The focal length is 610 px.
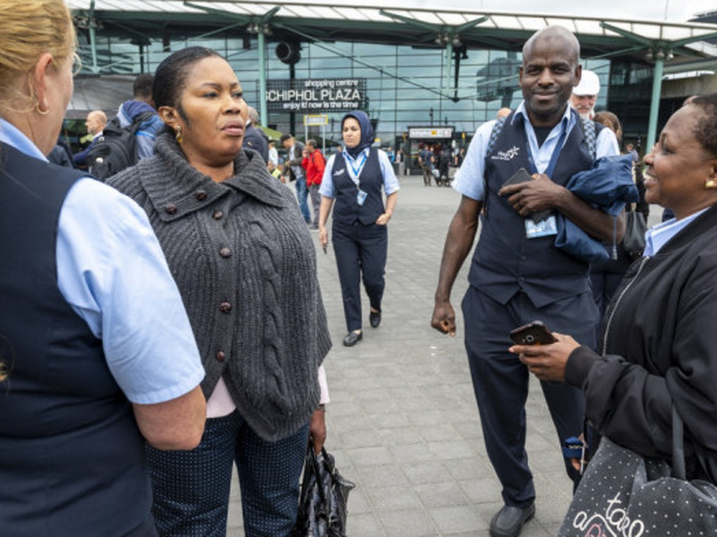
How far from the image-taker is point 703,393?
151cm

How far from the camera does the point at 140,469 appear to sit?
4.15 feet

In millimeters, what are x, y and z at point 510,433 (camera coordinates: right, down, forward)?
(718, 784, 2938)

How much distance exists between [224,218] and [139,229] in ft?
2.65

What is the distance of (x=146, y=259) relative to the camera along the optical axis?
107 centimetres

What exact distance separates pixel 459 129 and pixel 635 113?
954 centimetres

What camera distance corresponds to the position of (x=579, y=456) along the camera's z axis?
2315mm

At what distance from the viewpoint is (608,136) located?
285 centimetres

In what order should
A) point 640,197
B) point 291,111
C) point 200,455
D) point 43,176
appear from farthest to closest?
point 291,111, point 640,197, point 200,455, point 43,176

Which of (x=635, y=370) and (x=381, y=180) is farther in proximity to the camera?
(x=381, y=180)

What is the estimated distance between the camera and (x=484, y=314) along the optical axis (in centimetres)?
290

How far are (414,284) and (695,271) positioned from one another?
21.2ft

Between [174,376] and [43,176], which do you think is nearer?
[43,176]

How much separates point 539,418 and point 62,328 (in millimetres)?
3749

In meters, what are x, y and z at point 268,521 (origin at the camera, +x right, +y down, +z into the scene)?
(-0.32, 0.89, 2.11)

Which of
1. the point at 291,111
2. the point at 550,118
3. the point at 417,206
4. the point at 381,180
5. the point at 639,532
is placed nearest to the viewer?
the point at 639,532

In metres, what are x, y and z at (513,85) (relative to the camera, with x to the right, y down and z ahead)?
(7.85, -9.34, 31.59)

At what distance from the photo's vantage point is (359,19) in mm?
27589

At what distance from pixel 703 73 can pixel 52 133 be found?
39022mm

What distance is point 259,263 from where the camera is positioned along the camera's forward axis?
1.85m

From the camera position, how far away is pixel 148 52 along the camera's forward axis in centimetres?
3046

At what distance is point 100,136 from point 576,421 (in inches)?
168

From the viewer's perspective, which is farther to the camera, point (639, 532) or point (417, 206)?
point (417, 206)
